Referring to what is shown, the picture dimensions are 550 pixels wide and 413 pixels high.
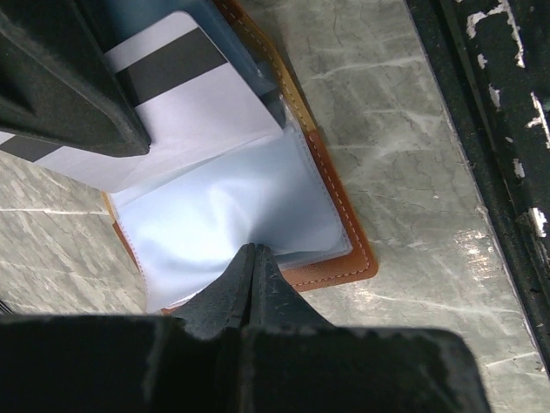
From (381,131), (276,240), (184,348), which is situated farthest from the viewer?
(276,240)

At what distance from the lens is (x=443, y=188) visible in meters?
0.12

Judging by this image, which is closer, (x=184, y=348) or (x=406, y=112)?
(x=184, y=348)

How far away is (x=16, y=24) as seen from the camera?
0.226ft

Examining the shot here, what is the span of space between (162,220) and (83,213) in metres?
0.06

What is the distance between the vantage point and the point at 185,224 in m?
0.16

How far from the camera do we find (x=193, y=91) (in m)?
0.11

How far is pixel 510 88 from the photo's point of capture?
101 millimetres

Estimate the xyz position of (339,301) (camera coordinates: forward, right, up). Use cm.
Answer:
(15.3, 2.6, -3.8)

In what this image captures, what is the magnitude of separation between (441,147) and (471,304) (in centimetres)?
5.9

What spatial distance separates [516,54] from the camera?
97 millimetres

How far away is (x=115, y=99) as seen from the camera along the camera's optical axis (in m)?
0.10

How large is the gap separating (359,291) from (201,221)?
69 millimetres

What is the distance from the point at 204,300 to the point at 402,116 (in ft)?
0.26

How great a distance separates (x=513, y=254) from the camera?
0.392ft

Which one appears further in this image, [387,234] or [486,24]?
[387,234]

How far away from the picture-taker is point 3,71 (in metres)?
0.09

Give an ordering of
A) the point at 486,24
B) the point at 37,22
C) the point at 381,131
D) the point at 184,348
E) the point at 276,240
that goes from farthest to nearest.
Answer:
the point at 276,240, the point at 381,131, the point at 486,24, the point at 37,22, the point at 184,348

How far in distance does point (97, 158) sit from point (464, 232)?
5.05 inches

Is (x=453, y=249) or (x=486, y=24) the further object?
(x=453, y=249)

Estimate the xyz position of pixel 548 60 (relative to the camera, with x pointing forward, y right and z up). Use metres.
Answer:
(0.095, 0.070, 0.037)

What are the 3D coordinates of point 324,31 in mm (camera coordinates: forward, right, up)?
(113, 15, 52)

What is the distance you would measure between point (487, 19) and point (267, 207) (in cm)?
8.7
